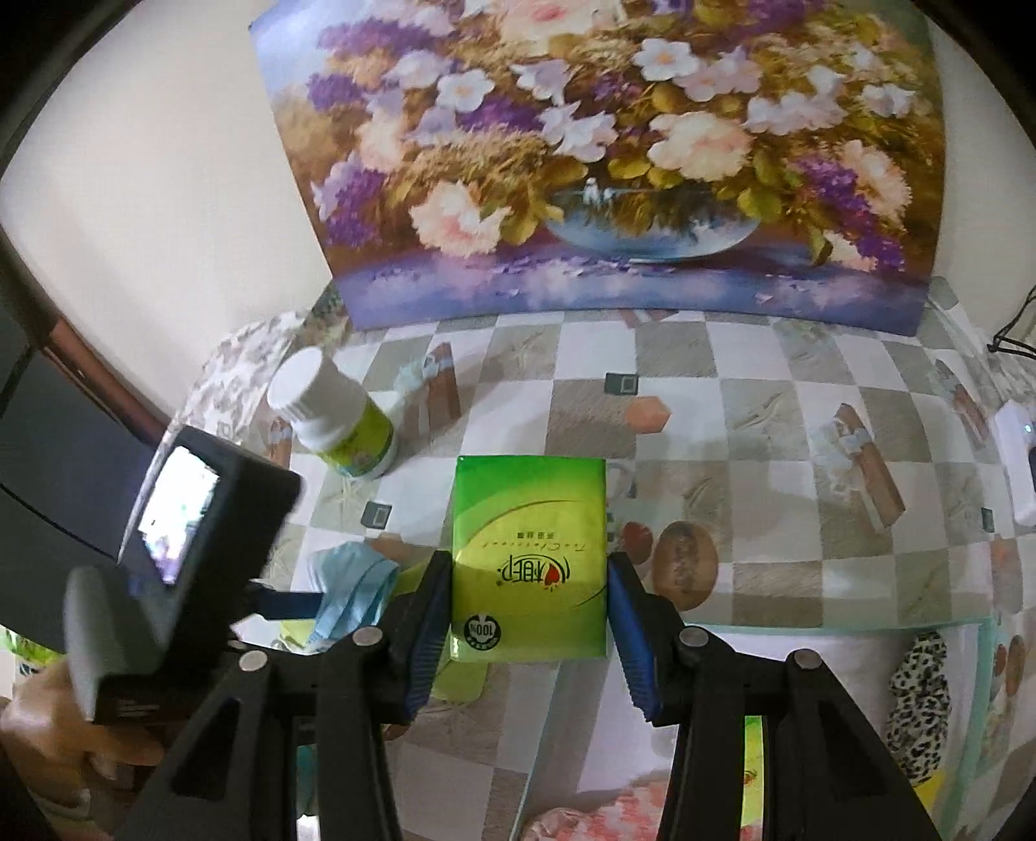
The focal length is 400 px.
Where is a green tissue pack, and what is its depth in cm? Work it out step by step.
Pixel: (529, 557)
Endpoints: (453, 559), (607, 558)
Span in pixels = √((607 - 453)² + (559 - 558)²) = 154 px
Real span ≈ 4.4 cm
Depth = focal length · real span / span in pixels = 400 · 4.4 / 154 = 11.4 cm
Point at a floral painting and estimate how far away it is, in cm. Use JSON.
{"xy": [609, 149], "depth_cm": 22.3}
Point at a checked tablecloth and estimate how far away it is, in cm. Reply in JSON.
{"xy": [745, 401], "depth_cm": 25.1}
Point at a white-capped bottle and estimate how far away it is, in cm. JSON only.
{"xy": [337, 414], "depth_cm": 23.8}
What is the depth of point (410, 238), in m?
0.31
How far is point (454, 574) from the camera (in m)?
0.11
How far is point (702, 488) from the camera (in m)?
0.23
